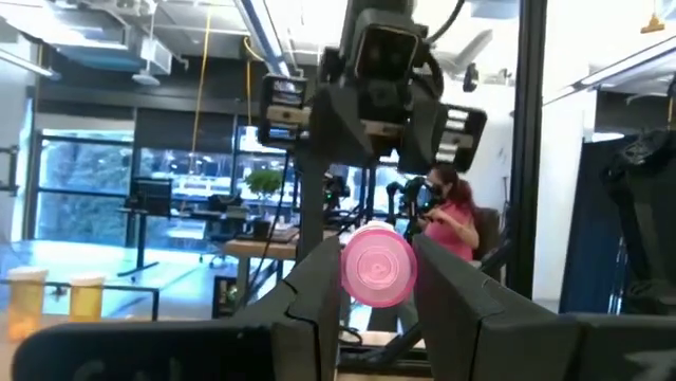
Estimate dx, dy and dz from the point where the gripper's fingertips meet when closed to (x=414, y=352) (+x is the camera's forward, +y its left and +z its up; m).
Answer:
(0.508, -0.122, -0.269)

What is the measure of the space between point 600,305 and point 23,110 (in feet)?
18.80

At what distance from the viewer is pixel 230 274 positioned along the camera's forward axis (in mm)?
2512

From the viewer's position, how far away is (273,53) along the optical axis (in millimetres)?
3378

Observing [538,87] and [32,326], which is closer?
[32,326]

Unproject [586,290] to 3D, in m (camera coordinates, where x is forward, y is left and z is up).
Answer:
(2.623, -1.898, -0.747)

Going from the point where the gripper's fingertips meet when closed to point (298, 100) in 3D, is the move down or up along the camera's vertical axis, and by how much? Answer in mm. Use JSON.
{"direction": "up", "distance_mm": 91}

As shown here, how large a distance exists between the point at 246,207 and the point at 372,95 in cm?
361.2

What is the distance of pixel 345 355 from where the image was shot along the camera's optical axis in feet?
1.92

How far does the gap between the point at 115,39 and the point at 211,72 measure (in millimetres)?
1000

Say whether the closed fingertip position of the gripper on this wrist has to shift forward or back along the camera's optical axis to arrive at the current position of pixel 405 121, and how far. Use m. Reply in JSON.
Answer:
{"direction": "forward", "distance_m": 0.165}

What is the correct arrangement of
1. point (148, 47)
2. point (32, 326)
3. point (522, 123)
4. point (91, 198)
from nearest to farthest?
point (32, 326)
point (522, 123)
point (148, 47)
point (91, 198)

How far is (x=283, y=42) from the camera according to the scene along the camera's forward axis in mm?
3507

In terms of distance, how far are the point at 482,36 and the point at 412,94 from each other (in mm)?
3813

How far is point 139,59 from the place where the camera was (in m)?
3.71

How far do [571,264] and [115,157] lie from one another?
4842mm

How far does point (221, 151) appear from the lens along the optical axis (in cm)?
412.7

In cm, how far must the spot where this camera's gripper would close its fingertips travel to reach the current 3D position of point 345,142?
13.2

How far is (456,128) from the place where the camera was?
0.931 feet

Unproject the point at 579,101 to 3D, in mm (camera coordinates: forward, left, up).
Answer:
(3352, -2352, 916)

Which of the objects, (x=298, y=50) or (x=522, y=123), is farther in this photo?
(x=298, y=50)

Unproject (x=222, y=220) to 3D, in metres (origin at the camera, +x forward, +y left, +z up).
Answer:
(3.927, 1.369, -0.308)

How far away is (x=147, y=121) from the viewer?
159.64 inches

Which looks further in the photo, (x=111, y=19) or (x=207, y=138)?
(x=207, y=138)

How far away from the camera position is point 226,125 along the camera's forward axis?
4132 millimetres

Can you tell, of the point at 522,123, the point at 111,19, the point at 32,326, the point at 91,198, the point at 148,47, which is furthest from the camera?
the point at 91,198

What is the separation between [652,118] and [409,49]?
16.041 ft
